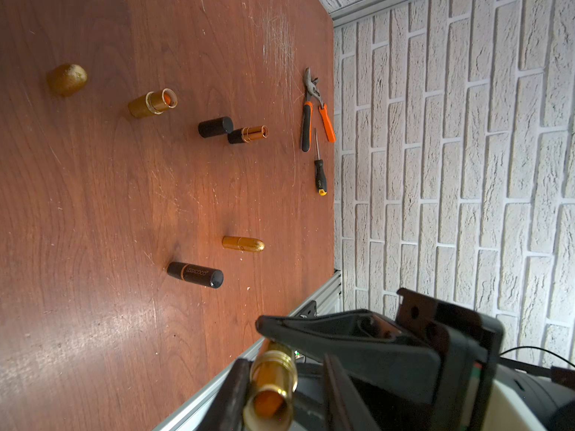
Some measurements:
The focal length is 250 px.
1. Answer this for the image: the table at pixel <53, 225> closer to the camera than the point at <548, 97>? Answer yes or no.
Yes
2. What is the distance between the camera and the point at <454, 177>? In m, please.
0.654 m.
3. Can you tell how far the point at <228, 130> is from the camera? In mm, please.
I'd say 335 mm.
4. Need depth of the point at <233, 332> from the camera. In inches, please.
Estimated at 16.3 in.
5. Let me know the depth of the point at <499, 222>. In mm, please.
Its depth is about 612 mm.
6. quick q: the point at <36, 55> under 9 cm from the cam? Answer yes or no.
No
